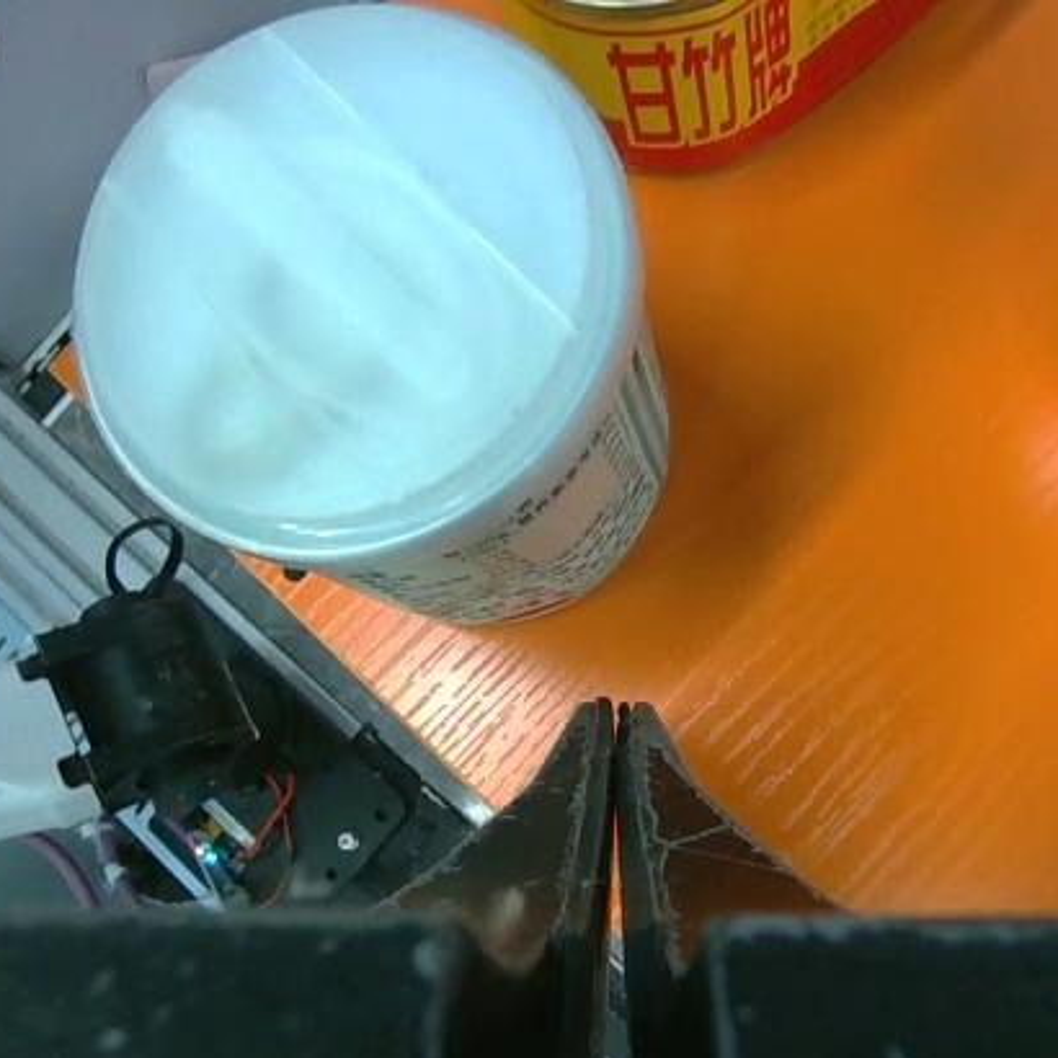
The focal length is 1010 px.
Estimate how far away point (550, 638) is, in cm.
17.4
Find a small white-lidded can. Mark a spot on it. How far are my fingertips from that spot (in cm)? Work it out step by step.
Where the fingertips would meet: pixel (614, 736), depth ≈ 14.9 cm
Small white-lidded can: pixel (365, 349), depth ≈ 11.2 cm
Ahead = object depth - fingertip depth = 11.2 - 14.9 = -3.7 cm
Right of the fingertips ≈ -2.7 cm
Down from the fingertips ≈ -4.7 cm
Distance = √(ahead² + right² + down²) = √((-3.7)² + (-2.7)² + (-4.7)²) = 6.6 cm
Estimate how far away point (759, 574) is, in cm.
17.1
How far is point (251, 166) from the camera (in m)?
0.117
